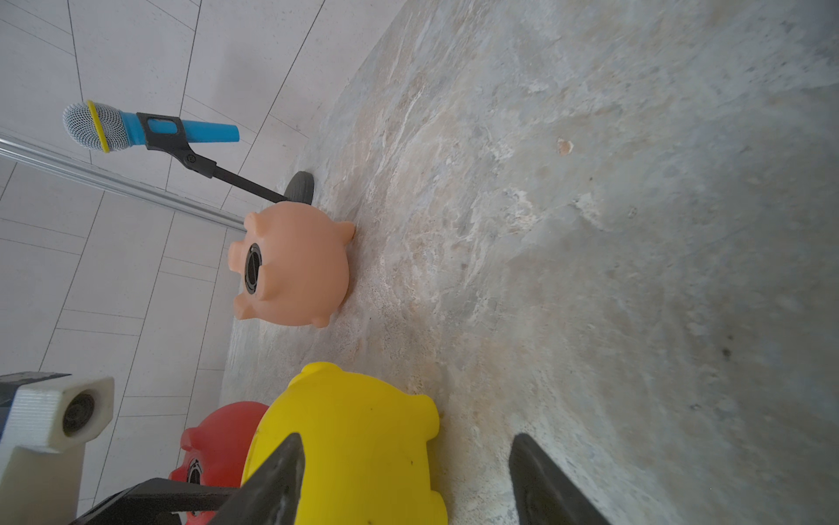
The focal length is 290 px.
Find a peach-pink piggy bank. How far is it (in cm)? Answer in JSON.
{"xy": [289, 257], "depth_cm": 25.6}
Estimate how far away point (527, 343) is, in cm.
16.2
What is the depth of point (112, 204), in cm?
71.9
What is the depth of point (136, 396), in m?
0.665
